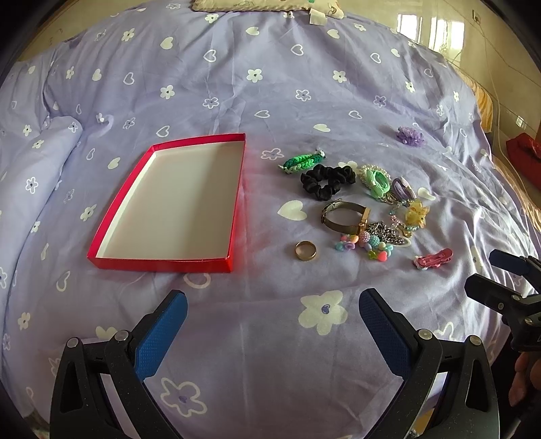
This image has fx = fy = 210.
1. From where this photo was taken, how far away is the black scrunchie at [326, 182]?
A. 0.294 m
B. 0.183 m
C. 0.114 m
A
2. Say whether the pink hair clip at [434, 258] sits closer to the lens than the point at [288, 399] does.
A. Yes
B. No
B
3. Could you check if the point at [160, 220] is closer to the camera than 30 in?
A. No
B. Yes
B
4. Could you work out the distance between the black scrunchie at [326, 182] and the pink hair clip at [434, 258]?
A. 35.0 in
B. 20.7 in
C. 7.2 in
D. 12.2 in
C
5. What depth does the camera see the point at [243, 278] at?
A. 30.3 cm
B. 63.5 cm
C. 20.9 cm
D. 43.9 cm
C
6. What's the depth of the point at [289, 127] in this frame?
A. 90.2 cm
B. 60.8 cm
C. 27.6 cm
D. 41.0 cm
D
